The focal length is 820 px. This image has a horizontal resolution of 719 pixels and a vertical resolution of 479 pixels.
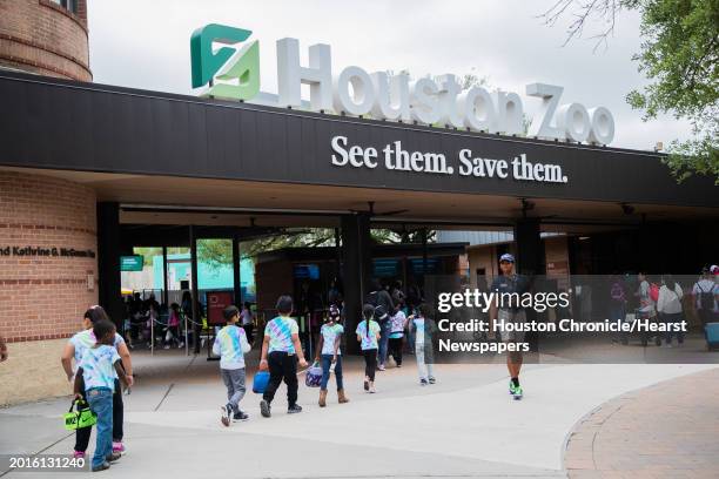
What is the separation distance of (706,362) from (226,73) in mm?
11024

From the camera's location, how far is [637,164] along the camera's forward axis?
22.2 m

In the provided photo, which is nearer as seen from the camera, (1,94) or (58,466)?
(58,466)

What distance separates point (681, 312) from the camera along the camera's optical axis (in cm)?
2048

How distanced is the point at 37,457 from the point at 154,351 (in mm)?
16756

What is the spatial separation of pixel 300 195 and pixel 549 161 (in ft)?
20.8

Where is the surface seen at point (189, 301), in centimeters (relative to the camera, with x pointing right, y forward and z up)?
(-609, 2925, -221)

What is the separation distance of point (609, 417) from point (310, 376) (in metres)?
4.15

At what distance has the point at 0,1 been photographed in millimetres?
14695

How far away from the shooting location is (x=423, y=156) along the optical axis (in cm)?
1736

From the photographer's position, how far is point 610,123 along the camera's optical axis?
21.9m

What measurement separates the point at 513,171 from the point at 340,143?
16.7ft

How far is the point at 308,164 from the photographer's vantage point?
15.4 m

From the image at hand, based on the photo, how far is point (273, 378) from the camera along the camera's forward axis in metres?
10.8

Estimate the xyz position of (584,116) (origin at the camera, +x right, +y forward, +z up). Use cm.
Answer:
(587, 2127, 320)

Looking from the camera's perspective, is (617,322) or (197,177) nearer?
(197,177)

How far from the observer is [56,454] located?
8664 millimetres

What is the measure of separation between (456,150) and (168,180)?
260 inches

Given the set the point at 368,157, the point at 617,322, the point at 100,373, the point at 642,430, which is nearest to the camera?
the point at 100,373

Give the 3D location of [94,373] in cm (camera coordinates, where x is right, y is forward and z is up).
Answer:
(-253, 779, -128)

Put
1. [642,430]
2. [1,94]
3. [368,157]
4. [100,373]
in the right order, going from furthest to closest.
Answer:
[368,157] → [1,94] → [642,430] → [100,373]

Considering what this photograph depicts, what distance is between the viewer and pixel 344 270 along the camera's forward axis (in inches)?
792
